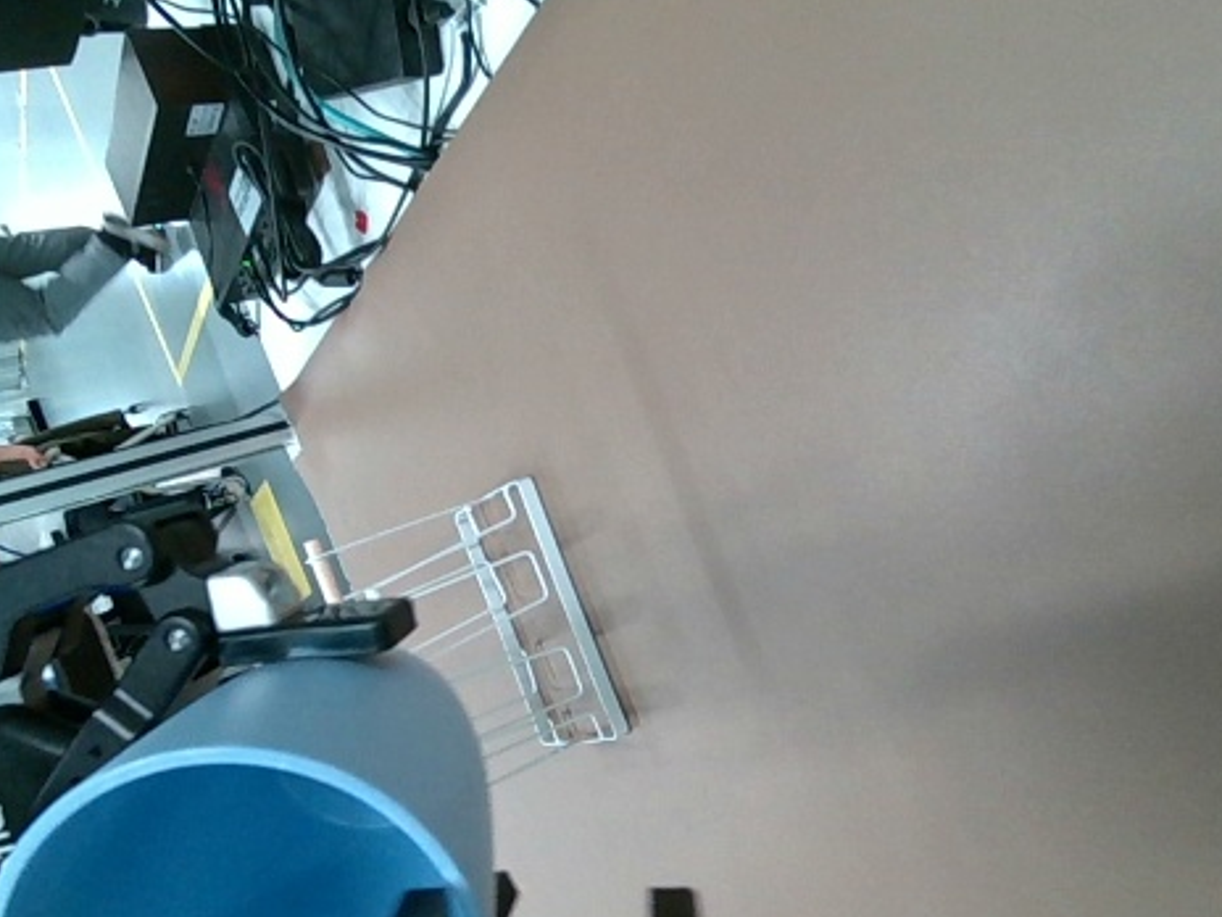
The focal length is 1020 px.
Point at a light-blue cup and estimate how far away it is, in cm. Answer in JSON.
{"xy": [219, 878], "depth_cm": 20.9}
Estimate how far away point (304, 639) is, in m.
0.215
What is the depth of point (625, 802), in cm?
89.3
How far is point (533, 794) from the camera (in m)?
1.037
